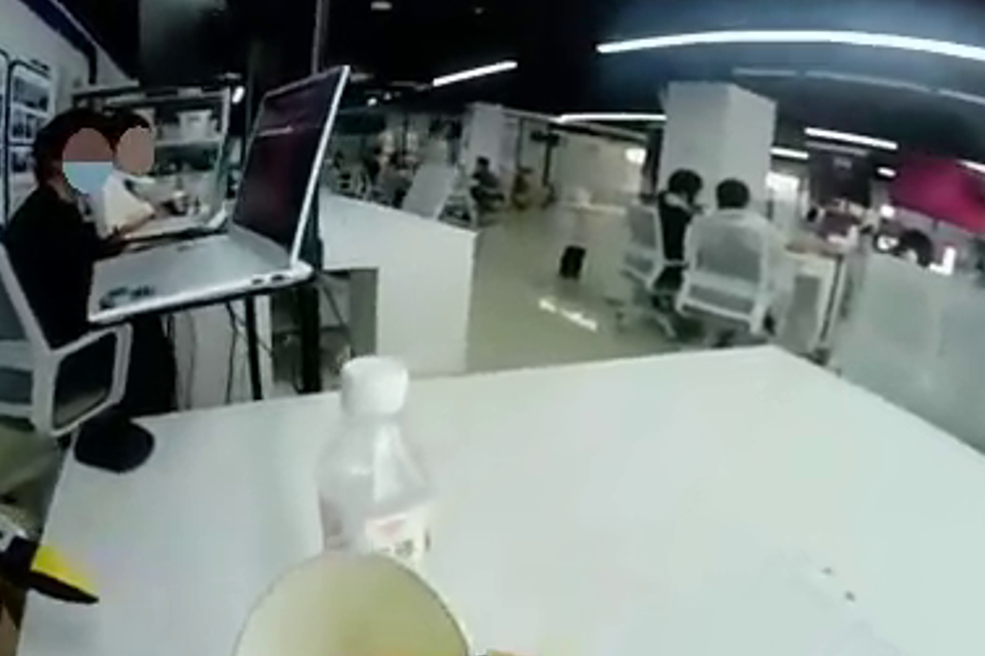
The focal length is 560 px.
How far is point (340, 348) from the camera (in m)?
2.31
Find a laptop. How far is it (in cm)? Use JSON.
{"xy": [246, 257], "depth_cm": 67.0}
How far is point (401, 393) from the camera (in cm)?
26.1
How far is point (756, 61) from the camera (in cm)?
384.1
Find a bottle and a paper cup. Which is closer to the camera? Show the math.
Bottle: at (374, 484), depth ~ 26.3 cm
Paper cup: at (346, 615), depth ~ 13.8 cm
Compare the depths: 13.8 < 26.3
Closer: paper cup
